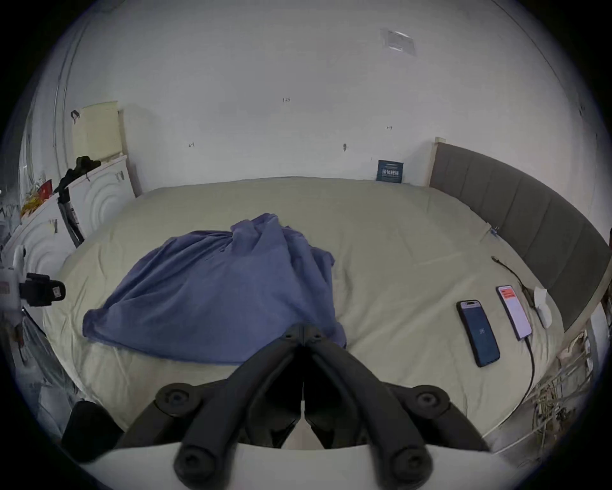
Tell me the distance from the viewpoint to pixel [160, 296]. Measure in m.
0.272

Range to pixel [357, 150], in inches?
38.2

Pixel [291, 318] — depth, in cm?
23.9

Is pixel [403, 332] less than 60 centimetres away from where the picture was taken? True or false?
true

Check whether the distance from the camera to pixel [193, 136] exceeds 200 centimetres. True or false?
false

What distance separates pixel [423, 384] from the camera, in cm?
17.5

